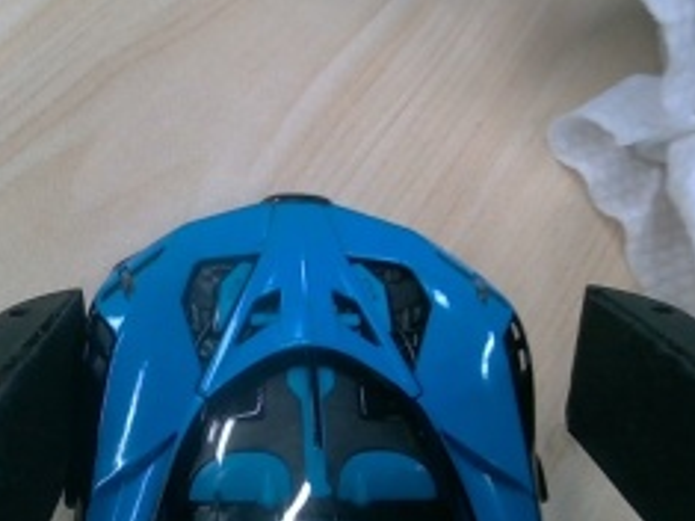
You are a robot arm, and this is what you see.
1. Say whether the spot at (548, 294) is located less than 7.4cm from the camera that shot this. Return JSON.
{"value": false}
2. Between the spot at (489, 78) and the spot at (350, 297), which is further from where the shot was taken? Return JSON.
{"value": "spot at (489, 78)"}
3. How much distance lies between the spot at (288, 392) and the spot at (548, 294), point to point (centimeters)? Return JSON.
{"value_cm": 7.3}
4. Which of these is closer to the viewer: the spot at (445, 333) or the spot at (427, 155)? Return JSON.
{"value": "spot at (445, 333)"}
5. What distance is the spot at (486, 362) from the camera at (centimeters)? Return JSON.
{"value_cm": 8.7}
